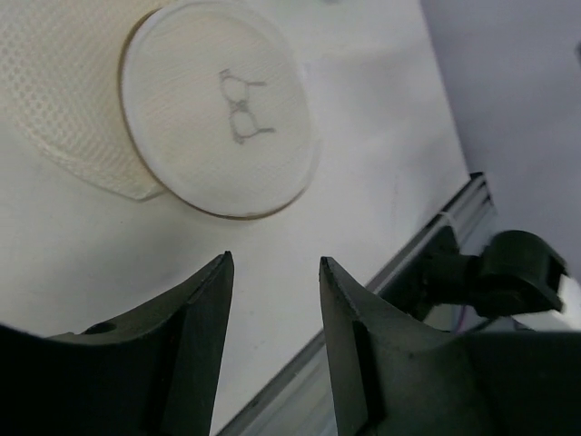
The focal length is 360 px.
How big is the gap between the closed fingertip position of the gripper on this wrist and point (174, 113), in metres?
0.146

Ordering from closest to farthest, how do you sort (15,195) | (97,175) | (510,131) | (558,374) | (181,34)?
1. (558,374)
2. (15,195)
3. (97,175)
4. (181,34)
5. (510,131)

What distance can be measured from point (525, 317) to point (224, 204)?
33.9cm

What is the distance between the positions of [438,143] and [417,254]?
0.633ft

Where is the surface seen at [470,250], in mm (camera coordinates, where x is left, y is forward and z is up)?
(-300, 584, -49)

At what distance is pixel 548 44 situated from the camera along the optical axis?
0.508 metres

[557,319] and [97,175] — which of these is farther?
[557,319]

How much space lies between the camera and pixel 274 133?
0.286m

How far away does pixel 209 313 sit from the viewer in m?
0.109

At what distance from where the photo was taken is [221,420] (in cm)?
27.3

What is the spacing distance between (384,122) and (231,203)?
27.9 cm

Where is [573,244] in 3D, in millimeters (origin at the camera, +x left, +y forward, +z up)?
(-485, 600, -42)

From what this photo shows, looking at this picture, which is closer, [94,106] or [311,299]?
[94,106]

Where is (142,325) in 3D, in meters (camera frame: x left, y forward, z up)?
(0.032, 0.077, -0.023)

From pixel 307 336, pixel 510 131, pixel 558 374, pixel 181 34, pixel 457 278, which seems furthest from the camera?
pixel 510 131

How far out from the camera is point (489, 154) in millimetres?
623

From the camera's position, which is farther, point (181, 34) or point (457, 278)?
point (457, 278)

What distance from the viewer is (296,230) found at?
0.337 meters

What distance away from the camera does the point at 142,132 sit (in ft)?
0.738

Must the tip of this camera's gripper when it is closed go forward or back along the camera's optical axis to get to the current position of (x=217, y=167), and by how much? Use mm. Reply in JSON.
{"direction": "forward", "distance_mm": 104}

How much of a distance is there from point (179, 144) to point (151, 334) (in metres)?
0.190

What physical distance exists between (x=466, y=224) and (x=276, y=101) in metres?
0.430

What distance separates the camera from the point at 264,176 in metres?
0.277

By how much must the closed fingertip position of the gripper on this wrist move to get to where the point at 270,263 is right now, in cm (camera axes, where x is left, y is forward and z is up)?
(1.1, 16.4, -2.0)

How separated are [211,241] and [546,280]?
1.105 feet

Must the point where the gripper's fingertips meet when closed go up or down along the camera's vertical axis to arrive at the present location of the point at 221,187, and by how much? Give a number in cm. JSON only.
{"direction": "up", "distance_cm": 4.1}

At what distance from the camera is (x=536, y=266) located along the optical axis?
0.361 metres
